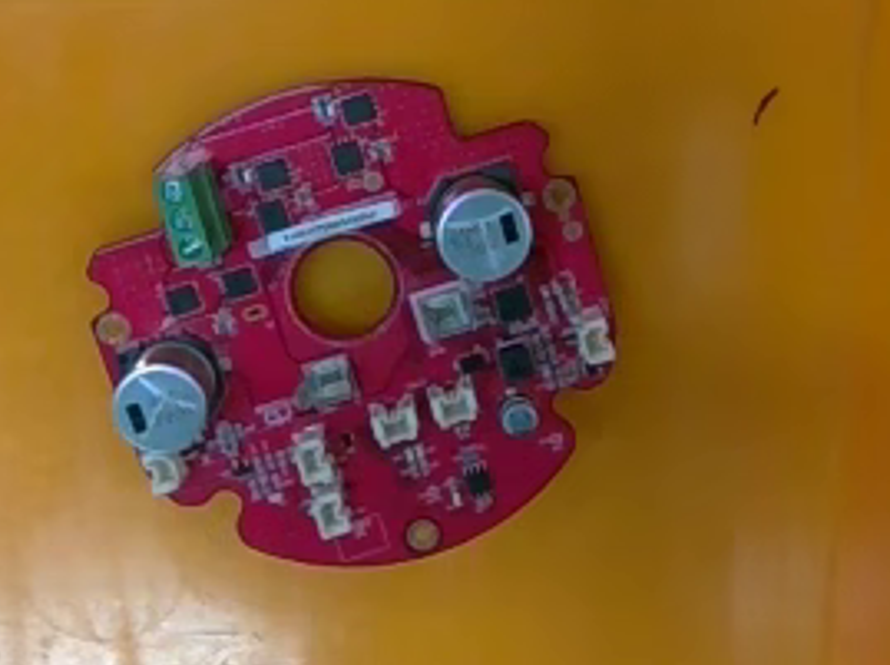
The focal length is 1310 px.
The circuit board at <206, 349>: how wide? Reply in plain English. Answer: That'd be about 87 millimetres.
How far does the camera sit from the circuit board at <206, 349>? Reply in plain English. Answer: Approximately 234 millimetres.
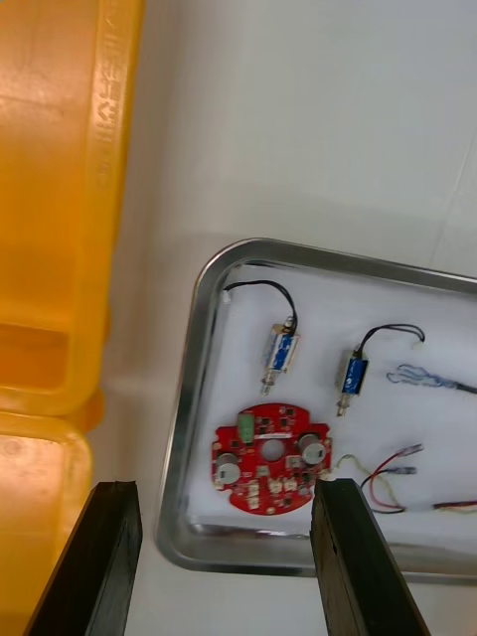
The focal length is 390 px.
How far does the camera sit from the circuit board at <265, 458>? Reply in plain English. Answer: Approximately 292 millimetres.
